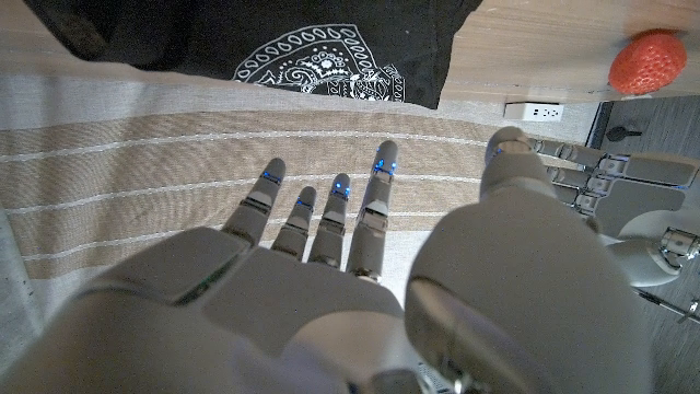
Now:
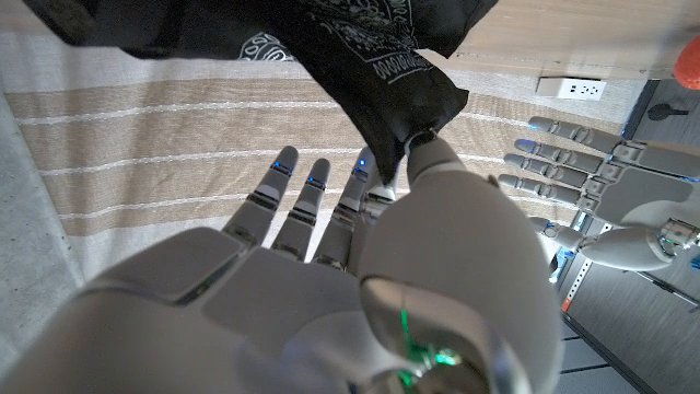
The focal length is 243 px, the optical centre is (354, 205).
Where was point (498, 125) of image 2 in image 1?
[473, 147]
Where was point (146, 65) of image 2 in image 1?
[129, 100]
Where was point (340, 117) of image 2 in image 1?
[323, 145]
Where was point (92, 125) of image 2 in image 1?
[68, 160]
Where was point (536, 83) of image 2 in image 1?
[503, 109]
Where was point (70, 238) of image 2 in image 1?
[33, 281]
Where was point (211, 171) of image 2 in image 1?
[192, 202]
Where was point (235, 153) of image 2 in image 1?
[218, 184]
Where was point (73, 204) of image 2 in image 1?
[40, 243]
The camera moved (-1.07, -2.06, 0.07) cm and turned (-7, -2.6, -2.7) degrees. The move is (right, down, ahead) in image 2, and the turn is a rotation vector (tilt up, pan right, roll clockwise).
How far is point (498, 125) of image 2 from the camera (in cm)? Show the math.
Match in image 1: (473, 147)
Lens distortion: small
Corrected for the turn = (473, 147) rotated by (7, 2.6, 2.7) degrees = (495, 119)
Disparity in y = 119 - 125 = -6 px, too small to triangulate
Estimated depth ≈ 72.6 cm
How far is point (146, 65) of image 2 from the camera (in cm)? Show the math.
Match in image 1: (129, 100)
Lens distortion: small, but non-square pixels can throw off triangulation
Estimated depth ≈ 53.4 cm
